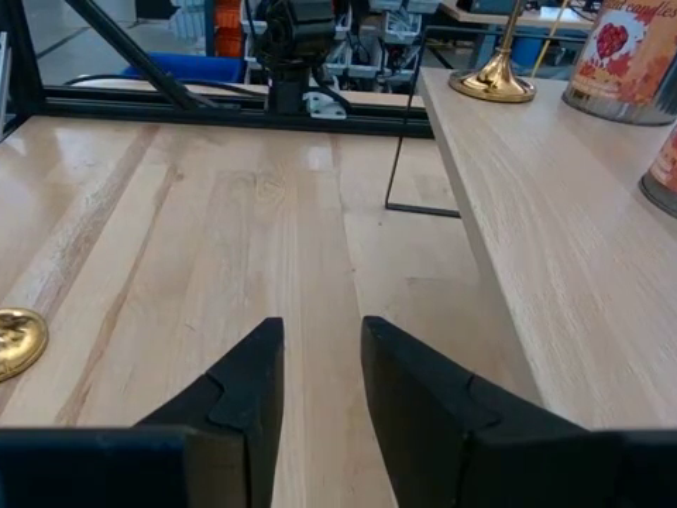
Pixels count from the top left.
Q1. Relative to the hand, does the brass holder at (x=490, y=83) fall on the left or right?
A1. right

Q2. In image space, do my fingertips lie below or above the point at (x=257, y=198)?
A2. below

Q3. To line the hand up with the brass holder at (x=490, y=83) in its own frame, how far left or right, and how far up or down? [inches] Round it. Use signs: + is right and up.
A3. [6, 2]

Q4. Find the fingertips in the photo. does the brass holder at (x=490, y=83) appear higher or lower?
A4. higher

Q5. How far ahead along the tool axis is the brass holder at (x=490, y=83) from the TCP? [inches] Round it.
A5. 11

